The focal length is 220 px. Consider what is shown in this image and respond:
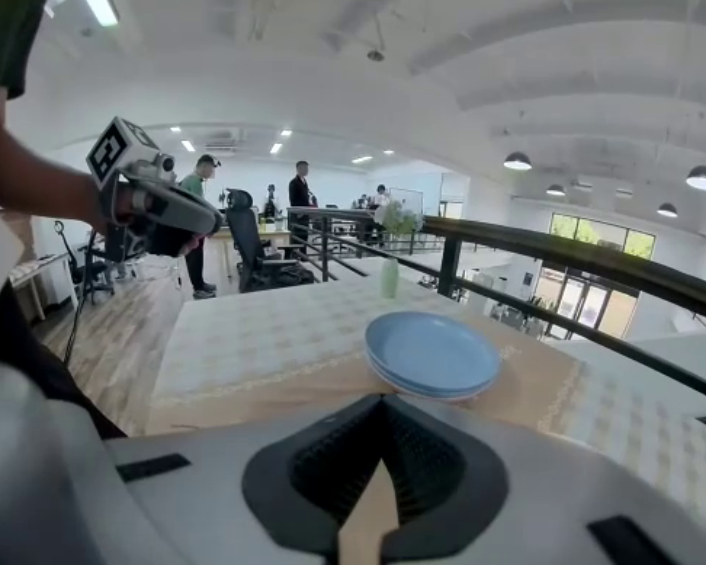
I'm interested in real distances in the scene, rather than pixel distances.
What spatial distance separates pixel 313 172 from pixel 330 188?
1.998 feet

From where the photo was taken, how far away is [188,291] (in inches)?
104.82

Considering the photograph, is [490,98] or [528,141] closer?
[490,98]

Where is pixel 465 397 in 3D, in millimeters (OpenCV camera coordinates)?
(159, 168, 268)

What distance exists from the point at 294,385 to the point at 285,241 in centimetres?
219.5

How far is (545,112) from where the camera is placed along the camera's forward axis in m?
2.363

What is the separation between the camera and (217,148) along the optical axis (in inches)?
178.02

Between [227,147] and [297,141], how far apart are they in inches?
66.77

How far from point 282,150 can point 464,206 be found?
4.809m

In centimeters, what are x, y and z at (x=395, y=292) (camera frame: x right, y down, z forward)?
(13.7, 3.3, 69.7)

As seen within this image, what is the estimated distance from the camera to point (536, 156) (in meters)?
3.547

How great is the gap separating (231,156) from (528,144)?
6824 mm

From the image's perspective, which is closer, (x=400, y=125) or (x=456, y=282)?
(x=456, y=282)

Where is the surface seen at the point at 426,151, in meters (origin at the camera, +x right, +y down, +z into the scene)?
(1.476, -2.788, 4.070)

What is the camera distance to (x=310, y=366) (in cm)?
38.0

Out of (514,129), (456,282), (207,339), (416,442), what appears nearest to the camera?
(416,442)

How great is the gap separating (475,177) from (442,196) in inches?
39.88

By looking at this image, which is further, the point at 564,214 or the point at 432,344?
the point at 564,214

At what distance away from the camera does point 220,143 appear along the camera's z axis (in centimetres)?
445.7

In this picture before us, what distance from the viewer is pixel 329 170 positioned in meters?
5.435

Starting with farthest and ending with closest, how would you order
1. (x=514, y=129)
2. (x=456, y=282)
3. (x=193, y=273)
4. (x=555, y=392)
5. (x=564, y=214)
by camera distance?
(x=564, y=214) > (x=514, y=129) > (x=193, y=273) > (x=456, y=282) > (x=555, y=392)

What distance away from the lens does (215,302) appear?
0.622 metres

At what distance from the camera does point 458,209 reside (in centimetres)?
524.1
